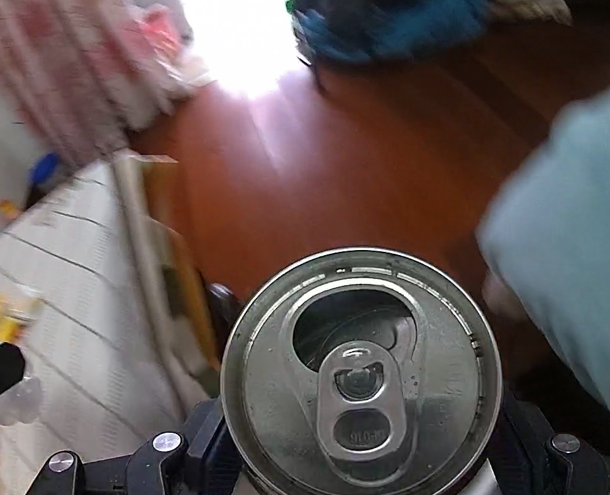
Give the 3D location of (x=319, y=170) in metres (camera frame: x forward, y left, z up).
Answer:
(0.953, -0.034, 0.192)

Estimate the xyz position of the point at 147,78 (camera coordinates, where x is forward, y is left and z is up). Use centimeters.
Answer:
(119.2, 57.3, 59.0)

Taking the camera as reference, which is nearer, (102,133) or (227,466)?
(227,466)

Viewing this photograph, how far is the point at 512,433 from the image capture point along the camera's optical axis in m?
0.071

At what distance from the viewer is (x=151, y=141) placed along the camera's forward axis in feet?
4.175

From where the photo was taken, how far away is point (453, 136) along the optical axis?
0.895 metres

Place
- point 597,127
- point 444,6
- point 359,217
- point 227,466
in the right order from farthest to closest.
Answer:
point 444,6, point 359,217, point 597,127, point 227,466

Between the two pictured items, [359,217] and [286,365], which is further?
[359,217]

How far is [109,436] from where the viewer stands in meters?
0.276

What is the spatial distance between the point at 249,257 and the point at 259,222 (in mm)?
97

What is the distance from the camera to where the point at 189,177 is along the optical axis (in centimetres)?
109.5

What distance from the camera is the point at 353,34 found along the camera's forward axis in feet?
3.237

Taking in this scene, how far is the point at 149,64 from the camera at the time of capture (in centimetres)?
116.5

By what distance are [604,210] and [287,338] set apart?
20.9cm

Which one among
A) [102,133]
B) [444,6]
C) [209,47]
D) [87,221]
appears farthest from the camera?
[209,47]

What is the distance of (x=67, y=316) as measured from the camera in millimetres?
360

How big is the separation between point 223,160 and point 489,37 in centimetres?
98.9

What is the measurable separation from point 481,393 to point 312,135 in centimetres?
101.9

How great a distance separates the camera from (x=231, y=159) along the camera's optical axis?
107.7 centimetres

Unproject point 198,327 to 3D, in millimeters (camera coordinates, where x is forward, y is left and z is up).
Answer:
(555, 162, -117)

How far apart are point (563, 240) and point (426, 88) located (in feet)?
3.131

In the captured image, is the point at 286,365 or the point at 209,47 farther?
the point at 209,47

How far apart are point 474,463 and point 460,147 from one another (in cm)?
92.3
